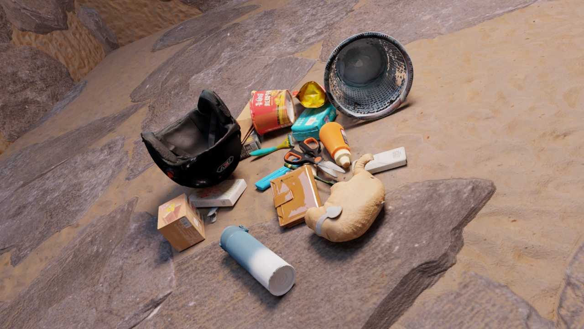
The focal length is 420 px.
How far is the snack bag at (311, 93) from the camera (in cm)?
124.2
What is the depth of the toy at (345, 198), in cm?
86.7
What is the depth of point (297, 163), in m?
1.092
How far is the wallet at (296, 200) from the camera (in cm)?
96.3
